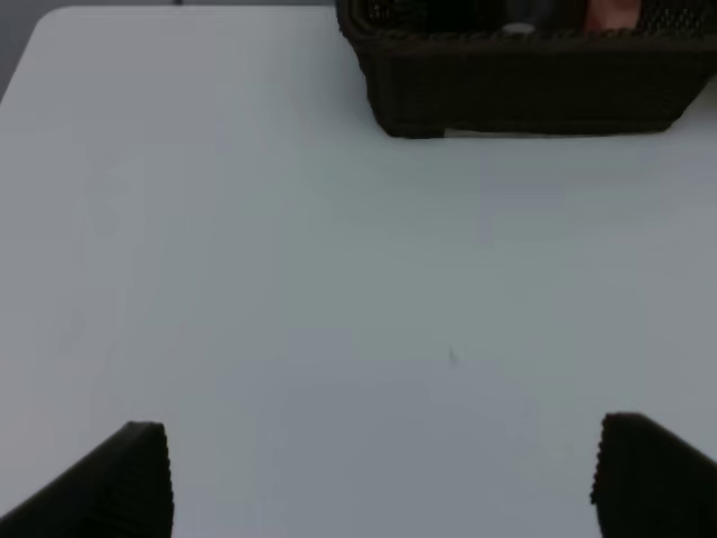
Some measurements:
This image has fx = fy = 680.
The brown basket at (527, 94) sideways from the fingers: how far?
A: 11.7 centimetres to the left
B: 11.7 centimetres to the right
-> B
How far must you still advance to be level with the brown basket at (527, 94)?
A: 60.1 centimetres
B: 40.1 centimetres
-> B
